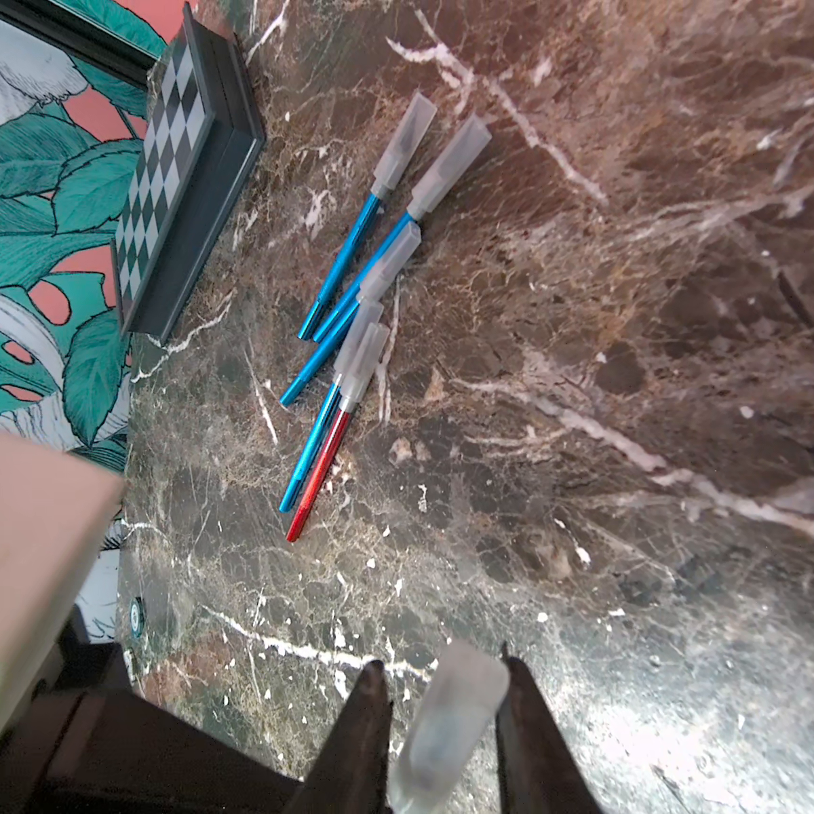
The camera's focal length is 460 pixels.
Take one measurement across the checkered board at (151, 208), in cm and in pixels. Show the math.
Physical span ≈ 23.0 cm
Opposite edges: (120, 312), (195, 68)
Span in the image = √((195 − 120)² + (312 − 68)²) = 255 px
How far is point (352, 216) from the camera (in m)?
0.264
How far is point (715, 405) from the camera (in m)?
0.136
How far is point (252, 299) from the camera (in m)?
0.347
